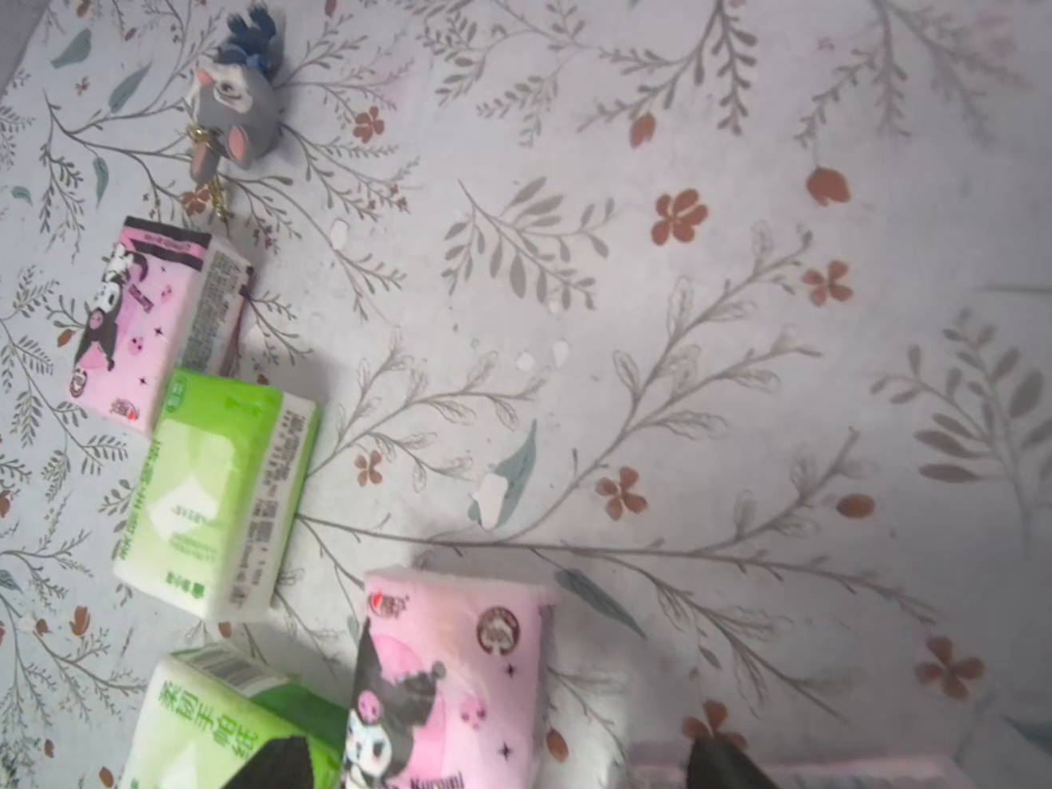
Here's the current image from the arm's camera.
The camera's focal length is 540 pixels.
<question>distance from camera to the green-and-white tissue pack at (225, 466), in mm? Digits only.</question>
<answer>172</answer>
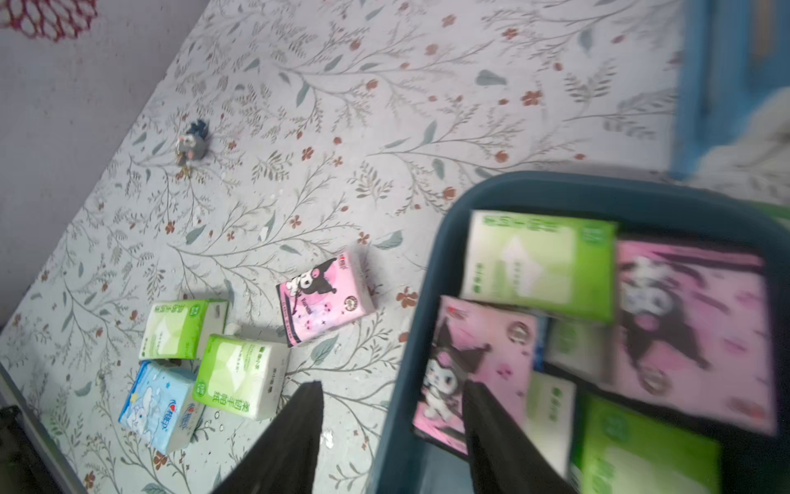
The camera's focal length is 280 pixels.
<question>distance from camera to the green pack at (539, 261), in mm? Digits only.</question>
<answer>148</answer>
